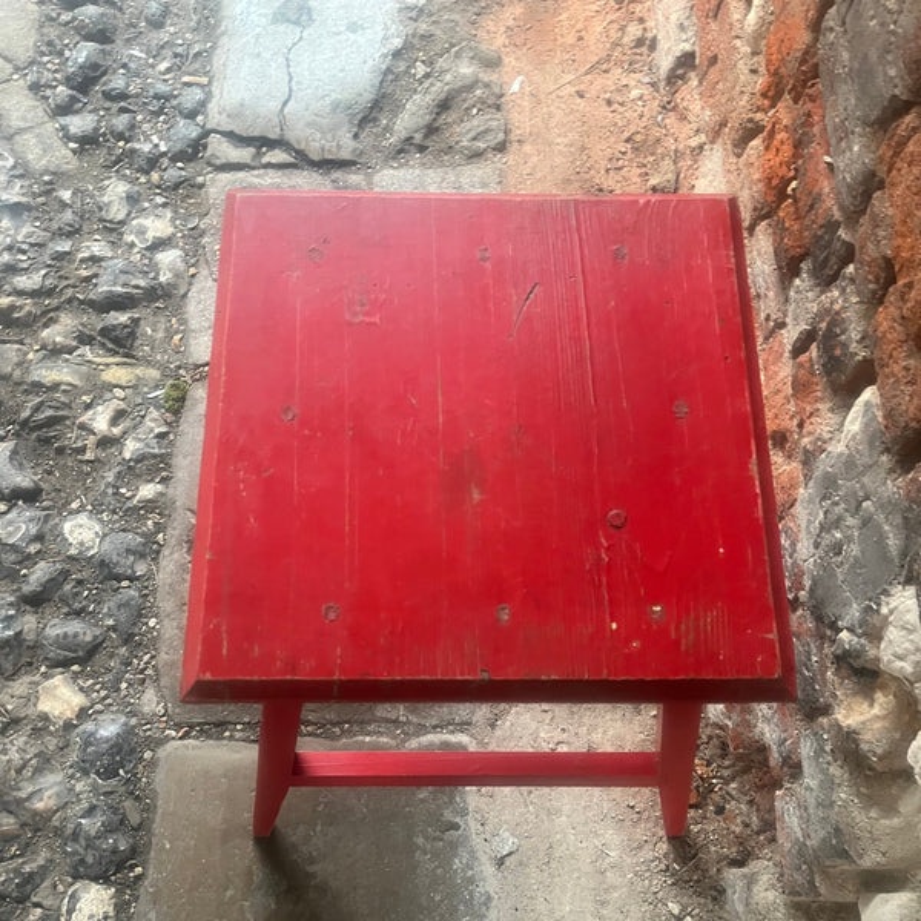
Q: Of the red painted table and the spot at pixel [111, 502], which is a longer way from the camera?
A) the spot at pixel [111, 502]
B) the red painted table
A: A
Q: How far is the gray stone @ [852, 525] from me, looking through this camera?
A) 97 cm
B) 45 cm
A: A
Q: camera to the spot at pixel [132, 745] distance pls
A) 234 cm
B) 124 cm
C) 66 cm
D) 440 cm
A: B
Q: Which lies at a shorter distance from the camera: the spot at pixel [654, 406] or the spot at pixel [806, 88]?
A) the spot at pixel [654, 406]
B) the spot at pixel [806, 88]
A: A
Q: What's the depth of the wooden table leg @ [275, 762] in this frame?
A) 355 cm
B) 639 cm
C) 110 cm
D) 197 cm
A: C
